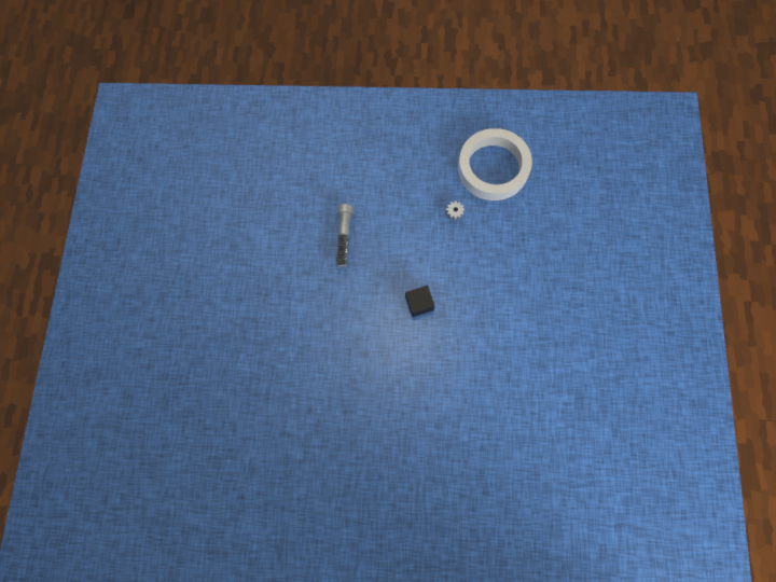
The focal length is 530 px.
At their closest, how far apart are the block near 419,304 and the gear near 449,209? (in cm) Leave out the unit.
10.9

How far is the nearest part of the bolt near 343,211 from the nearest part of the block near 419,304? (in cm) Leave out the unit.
9.1

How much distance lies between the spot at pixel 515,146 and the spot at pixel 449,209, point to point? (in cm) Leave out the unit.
13.5

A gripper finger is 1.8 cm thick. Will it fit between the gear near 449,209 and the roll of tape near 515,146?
Yes

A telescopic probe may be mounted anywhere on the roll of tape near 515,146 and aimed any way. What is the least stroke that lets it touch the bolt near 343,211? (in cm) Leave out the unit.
16.2

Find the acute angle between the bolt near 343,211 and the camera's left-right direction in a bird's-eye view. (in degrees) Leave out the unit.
87

